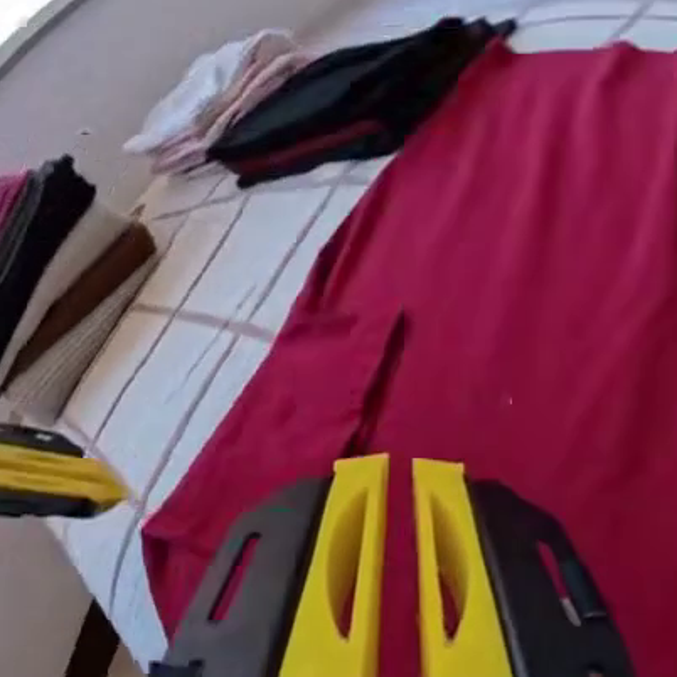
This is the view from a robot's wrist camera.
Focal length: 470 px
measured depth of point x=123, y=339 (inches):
28.5
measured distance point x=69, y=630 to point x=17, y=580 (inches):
10.2
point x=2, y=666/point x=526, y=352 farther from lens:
point x=2, y=666
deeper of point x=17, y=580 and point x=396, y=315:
point x=17, y=580
